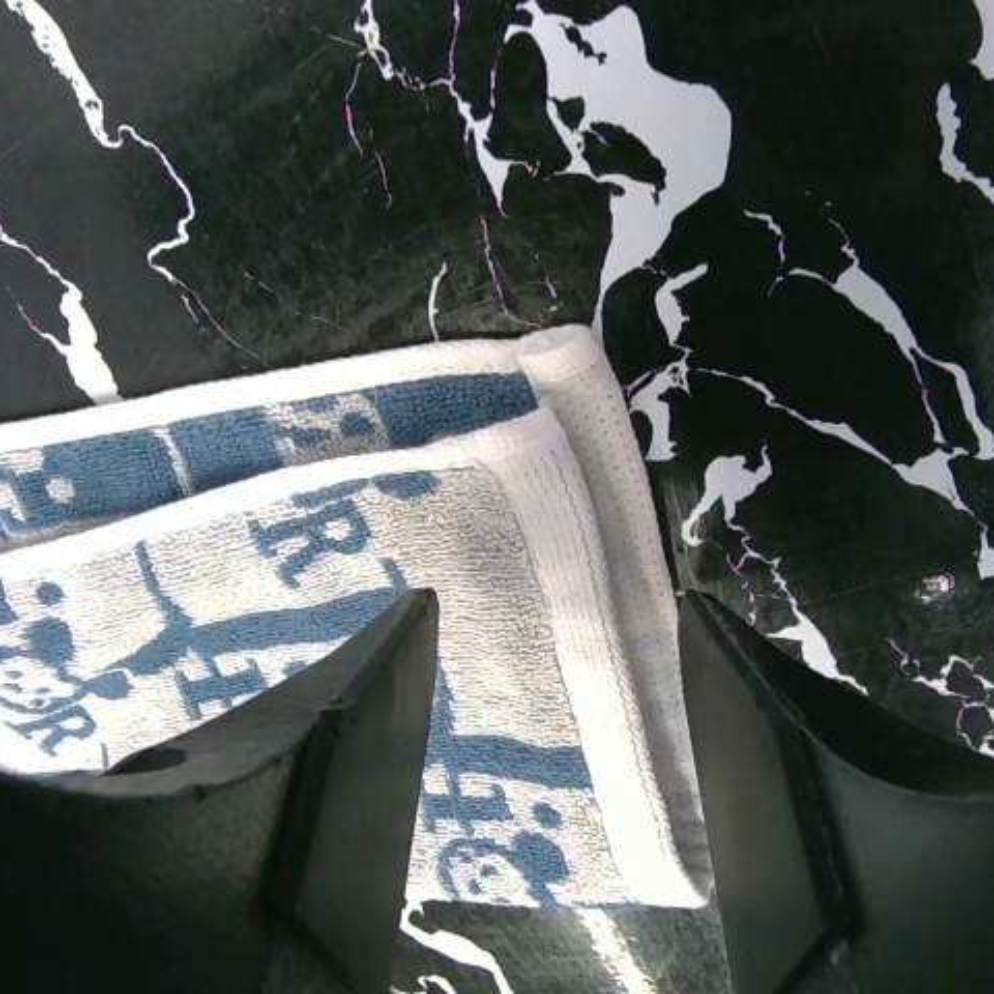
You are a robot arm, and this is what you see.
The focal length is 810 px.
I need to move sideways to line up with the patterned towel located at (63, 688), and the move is 13 cm to the left.
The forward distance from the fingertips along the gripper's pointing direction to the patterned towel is 2 cm.
